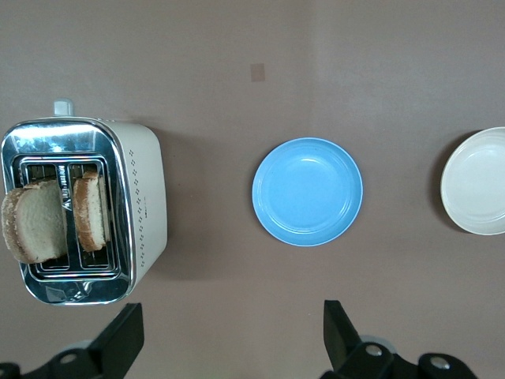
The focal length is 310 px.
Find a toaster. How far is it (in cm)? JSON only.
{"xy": [60, 146], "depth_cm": 36.9}
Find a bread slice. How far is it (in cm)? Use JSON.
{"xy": [34, 228], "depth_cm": 36.8}
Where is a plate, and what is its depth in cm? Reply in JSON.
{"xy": [308, 185], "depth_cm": 56.0}
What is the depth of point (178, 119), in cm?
54.4
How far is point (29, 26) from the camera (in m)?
0.513
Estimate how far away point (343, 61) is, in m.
0.529
